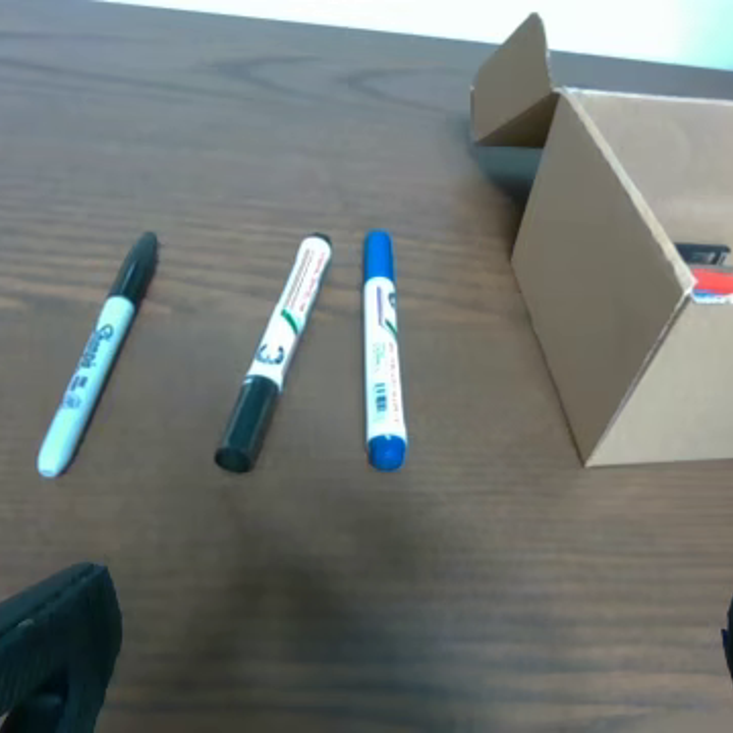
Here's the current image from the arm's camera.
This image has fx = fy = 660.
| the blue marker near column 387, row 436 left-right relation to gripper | Left. |
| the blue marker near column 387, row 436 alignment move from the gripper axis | Left 1.1 centimeters, down 6.5 centimeters. |
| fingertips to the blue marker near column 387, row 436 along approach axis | 14.8 centimeters. |
